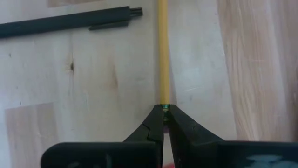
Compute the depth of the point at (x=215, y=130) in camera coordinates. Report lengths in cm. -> 11.9
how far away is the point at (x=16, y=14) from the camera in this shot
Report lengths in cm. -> 11.7
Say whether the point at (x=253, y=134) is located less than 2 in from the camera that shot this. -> Nope
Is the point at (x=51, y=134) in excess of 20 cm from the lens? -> Nope
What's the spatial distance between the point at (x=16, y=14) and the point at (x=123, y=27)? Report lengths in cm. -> 8.5
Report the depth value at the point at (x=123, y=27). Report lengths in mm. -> 119
